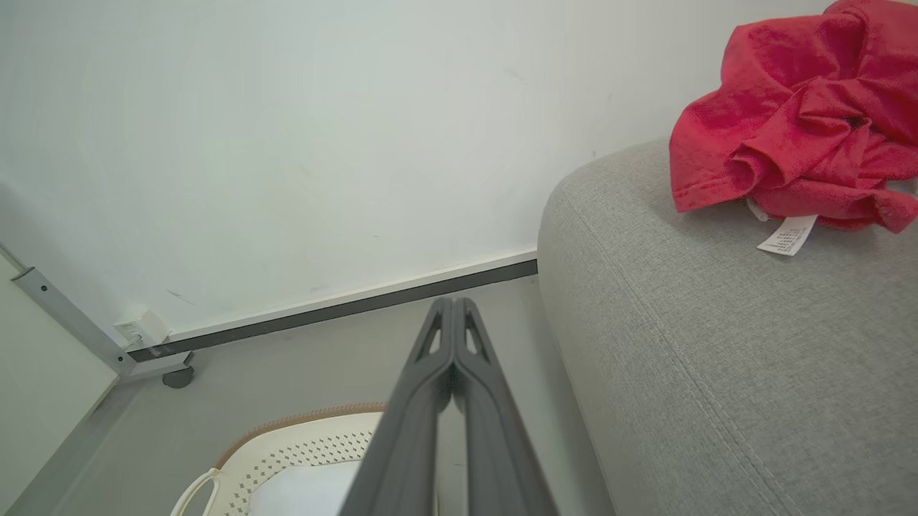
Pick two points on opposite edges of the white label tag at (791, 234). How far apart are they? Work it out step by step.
Physical size: about 3.3 cm
Endpoints: (773, 253), (810, 216)
Size in the image = sqrt((810 - 773)^2 + (253 - 216)^2) = 52 px
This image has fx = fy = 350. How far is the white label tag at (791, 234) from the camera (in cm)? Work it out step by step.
Distance = focal length * physical size / size in the image = 350 * 3.3 / 52 = 22.2 cm
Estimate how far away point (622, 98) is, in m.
0.619
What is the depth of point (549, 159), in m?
0.683
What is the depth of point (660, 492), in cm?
21.2
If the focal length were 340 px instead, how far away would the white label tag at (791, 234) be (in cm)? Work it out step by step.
Distance = focal length * physical size / size in the image = 340 * 3.3 / 52 = 21.6 cm
